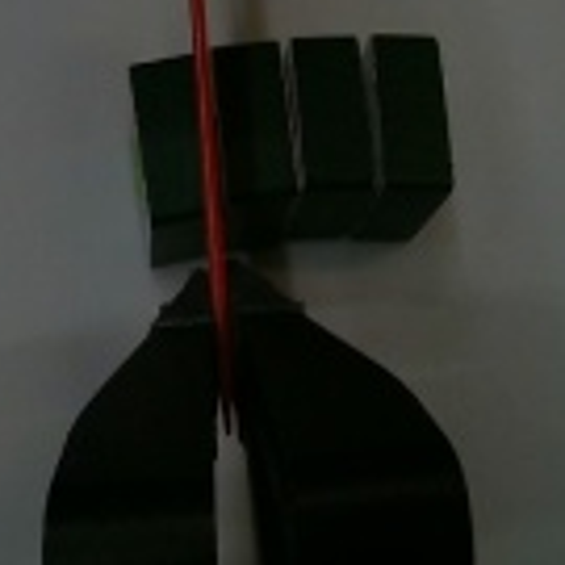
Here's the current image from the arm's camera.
What distance is the spot at (332, 274) from the camera at in mm?
It's roughly 186 millimeters from the lens.
Give me the range from the camera to the spot at (491, 211). (Unit: mm)
Its depth is about 198 millimeters.
The spot at (127, 148) — depth in mm?
The depth is 185 millimeters.
Which is nearest the camera out of the spot at (249, 60) and the spot at (144, 449)?
Going with the spot at (144, 449).
how far away is the spot at (462, 207) from the spot at (127, 148)
(Unit: mm)
roughly 100 millimeters
what depth is the spot at (462, 207) at
(Unit: mm)
It's roughly 197 millimeters from the lens.
Camera distance of the spot at (198, 332) in mm?
That's 108 millimeters.
